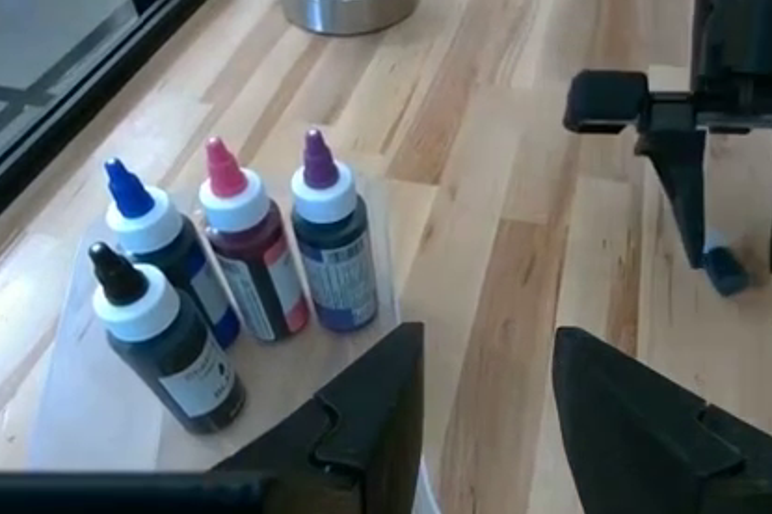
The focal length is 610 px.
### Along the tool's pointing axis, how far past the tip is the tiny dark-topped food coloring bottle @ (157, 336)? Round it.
Roughly 11 cm.

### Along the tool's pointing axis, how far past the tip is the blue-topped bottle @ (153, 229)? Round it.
Roughly 15 cm.

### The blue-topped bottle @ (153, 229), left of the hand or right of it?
Left.

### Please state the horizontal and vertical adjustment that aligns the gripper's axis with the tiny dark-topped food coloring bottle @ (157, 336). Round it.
Move the gripper 12 cm left and 6 cm down.

